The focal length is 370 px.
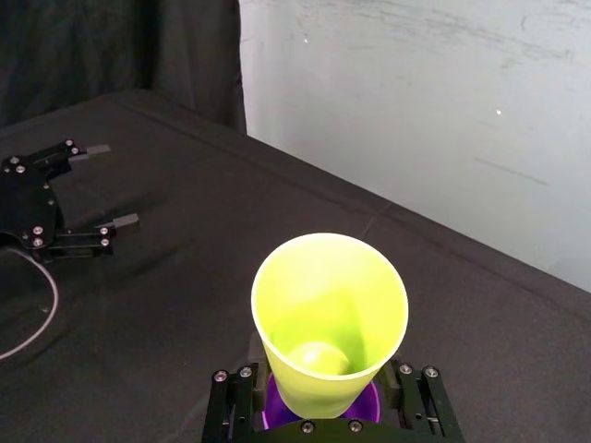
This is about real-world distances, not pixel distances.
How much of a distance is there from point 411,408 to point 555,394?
234 millimetres

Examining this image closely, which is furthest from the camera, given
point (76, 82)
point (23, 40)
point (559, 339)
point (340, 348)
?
point (76, 82)

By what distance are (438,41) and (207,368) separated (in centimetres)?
58.4

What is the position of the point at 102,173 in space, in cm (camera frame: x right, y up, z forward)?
(-27.8, 7.7, 51.2)

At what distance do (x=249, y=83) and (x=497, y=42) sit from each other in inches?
22.97

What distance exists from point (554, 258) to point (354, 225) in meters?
0.44

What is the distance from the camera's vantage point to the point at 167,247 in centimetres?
40.7

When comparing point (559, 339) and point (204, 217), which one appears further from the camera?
point (204, 217)

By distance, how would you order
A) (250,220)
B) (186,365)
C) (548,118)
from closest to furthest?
(186,365) < (250,220) < (548,118)

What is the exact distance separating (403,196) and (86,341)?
0.64 meters

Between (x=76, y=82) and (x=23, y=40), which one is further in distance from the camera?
(x=76, y=82)

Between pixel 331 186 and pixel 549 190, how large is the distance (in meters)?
0.37

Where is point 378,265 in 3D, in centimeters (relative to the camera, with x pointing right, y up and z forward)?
(3.4, -1.6, 15.7)

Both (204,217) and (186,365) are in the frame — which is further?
(204,217)

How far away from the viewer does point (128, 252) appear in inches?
15.81

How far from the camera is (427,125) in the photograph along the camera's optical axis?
0.67 metres

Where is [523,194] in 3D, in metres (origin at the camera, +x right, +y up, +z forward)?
(0.382, 0.056, 0.615)

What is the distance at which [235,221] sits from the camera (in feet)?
1.45

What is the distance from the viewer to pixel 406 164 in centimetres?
73.8

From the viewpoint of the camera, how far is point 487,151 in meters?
0.62

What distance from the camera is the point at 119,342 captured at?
1.055 ft

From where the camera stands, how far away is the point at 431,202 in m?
0.74

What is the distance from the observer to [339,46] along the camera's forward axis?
0.70m
